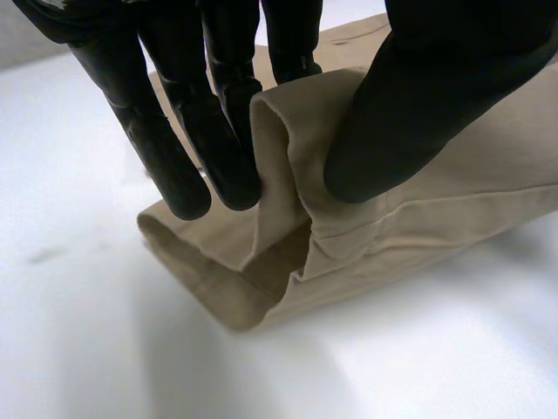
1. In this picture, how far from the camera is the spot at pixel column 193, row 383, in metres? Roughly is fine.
0.21 m
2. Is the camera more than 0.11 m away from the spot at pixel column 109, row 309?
Yes
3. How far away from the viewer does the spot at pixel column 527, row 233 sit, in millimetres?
256 mm
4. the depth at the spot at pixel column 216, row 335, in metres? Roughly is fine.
0.22 m
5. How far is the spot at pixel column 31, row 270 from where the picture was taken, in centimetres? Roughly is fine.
27 cm
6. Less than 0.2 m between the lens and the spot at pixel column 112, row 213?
No
